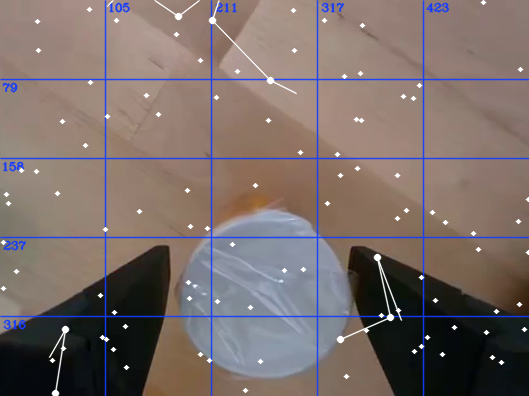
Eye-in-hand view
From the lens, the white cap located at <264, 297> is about 3.7 inches away.
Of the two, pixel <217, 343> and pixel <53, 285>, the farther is pixel <53, 285>.
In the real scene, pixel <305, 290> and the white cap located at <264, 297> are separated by 0.4 inches, point to point.
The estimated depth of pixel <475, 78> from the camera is 6.1 inches.
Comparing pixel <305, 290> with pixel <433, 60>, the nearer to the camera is pixel <305, 290>.
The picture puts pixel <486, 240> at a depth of 6.5 inches.
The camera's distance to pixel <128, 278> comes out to 3.0 inches.
